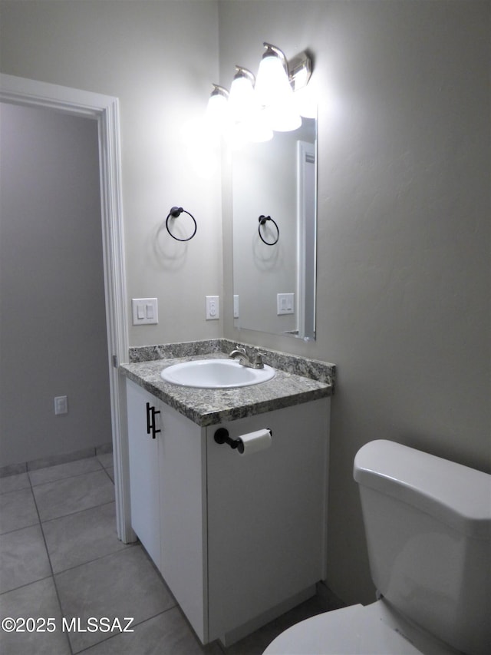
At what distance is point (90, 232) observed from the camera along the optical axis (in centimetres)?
254

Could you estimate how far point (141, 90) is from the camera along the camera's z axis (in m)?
1.65

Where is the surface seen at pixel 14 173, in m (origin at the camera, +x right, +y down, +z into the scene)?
(-1.37, -0.92, 2.26)

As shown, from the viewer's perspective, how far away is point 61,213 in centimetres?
242

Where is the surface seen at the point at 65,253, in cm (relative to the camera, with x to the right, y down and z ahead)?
(-116, -48, 246)

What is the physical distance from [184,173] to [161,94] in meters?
0.34

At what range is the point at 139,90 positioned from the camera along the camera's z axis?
164 centimetres

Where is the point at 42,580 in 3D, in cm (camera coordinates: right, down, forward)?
(-83, 103, 154)

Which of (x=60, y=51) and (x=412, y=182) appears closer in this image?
(x=412, y=182)

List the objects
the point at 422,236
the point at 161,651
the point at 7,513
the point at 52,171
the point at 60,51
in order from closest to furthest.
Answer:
the point at 422,236 < the point at 161,651 < the point at 60,51 < the point at 7,513 < the point at 52,171

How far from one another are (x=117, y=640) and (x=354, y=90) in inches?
77.4

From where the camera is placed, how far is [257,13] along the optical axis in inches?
62.1

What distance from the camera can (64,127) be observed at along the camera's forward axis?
2.38 m

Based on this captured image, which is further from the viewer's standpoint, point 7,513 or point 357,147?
point 7,513

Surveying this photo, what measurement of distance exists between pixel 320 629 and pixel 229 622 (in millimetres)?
480

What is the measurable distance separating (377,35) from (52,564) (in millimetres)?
2295

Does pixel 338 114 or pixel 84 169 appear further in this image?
pixel 84 169

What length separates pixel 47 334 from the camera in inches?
95.9

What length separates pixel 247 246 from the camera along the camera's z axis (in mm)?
1773

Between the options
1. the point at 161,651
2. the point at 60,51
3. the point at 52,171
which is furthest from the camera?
the point at 52,171

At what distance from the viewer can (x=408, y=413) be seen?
1.10m

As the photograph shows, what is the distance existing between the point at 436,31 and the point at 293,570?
5.49 ft

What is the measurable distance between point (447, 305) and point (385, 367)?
0.87 feet
